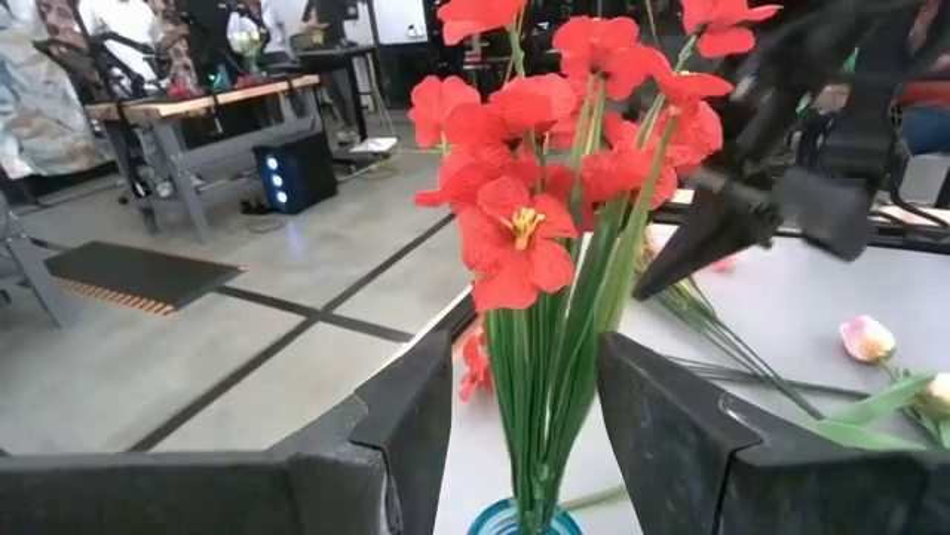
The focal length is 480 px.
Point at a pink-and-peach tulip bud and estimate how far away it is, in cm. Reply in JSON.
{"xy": [869, 341], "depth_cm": 42.3}
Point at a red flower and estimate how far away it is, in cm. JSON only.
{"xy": [529, 265], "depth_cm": 12.1}
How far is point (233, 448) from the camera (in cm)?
153.3
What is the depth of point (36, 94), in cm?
354.3
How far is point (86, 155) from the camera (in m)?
3.893
